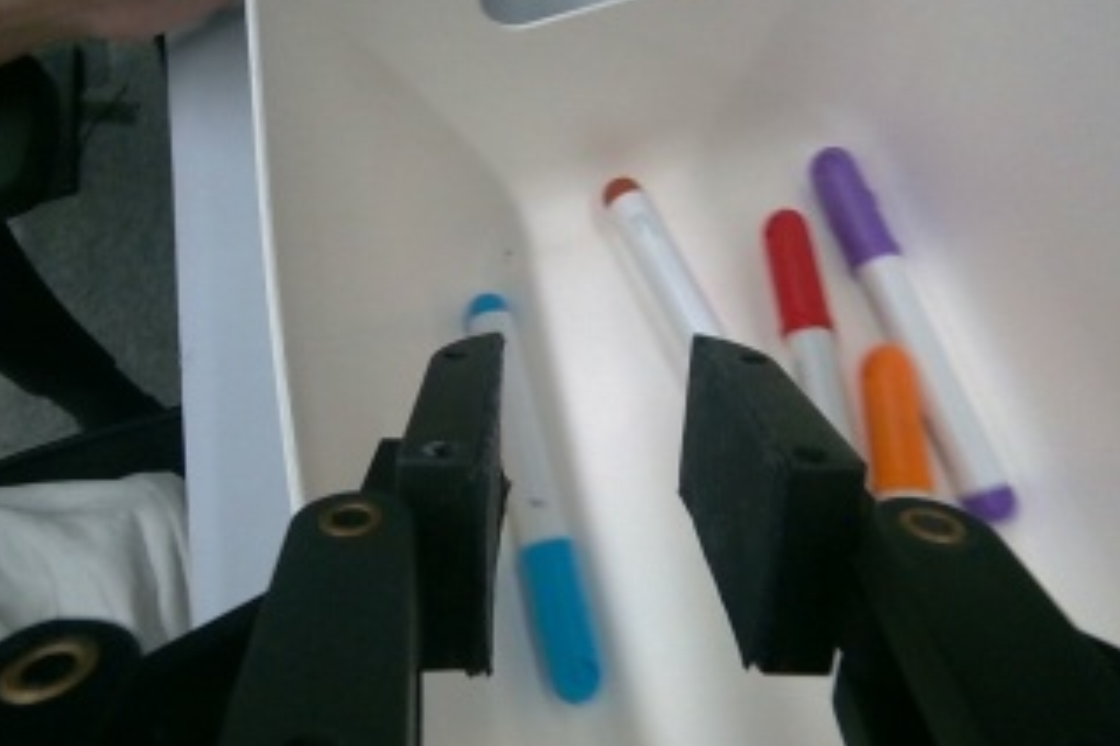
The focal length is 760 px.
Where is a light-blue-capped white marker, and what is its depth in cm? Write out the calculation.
Position in the image: (544, 541)
Opposite edges: (485, 294), (580, 697)
Size in the image = √((580 - 485)² + (697 - 294)²) = 414 px
Physical size ≈ 12.9 cm
Depth = focal length × physical size / size in the image = 760 × 12.9 / 414 = 23.7 cm
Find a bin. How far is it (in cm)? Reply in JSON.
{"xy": [1023, 57], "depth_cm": 19.5}
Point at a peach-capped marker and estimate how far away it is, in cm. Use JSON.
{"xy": [890, 376], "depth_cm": 23.3}
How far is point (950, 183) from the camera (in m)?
0.239
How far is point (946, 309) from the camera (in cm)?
24.8
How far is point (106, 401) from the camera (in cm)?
54.0
